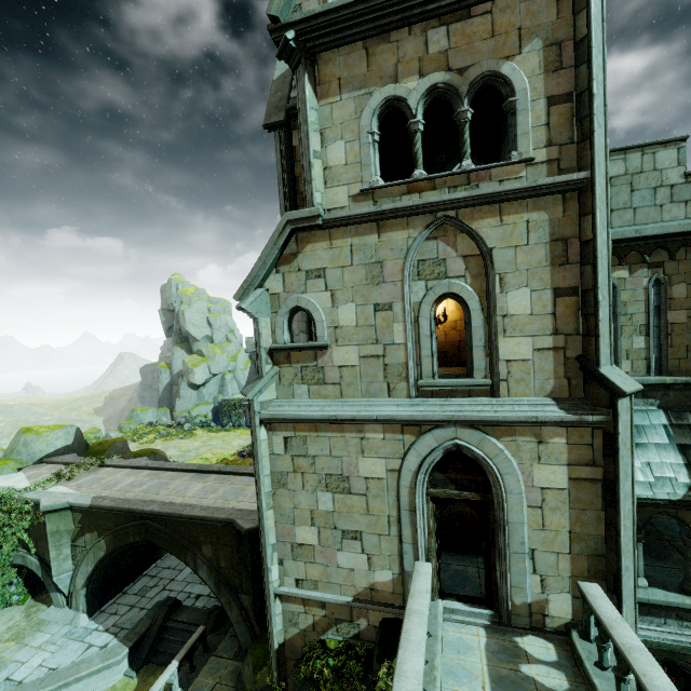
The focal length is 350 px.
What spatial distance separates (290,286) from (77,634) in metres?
16.6

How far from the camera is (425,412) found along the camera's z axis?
24.6 ft

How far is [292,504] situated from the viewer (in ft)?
28.2

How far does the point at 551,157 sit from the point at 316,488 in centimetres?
868

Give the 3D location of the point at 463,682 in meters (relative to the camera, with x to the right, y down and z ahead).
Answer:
(2.08, 5.94, 6.08)

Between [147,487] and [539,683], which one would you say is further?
[147,487]

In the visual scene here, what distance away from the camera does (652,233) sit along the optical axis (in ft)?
26.8

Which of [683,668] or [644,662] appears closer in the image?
[644,662]

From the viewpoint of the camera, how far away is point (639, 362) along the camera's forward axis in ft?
28.4

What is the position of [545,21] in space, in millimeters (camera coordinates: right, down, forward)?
(3802, -6159, 6559)

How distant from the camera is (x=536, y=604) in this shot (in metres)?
7.19

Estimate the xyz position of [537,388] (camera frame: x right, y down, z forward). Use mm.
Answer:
(3924, 873, 7074)

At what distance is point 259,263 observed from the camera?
8211mm

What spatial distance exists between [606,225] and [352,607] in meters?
10.0

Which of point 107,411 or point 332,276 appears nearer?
point 332,276

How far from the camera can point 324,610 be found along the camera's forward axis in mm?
8562

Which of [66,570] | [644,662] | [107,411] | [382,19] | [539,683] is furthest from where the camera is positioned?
[107,411]

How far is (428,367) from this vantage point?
7684mm

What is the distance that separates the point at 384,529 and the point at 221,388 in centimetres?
4505

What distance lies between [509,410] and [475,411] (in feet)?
2.11

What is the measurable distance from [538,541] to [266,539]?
6171 mm

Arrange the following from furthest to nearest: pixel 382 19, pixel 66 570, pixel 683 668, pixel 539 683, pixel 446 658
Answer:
pixel 66 570, pixel 683 668, pixel 382 19, pixel 446 658, pixel 539 683

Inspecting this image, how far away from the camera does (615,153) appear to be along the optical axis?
27.2 ft
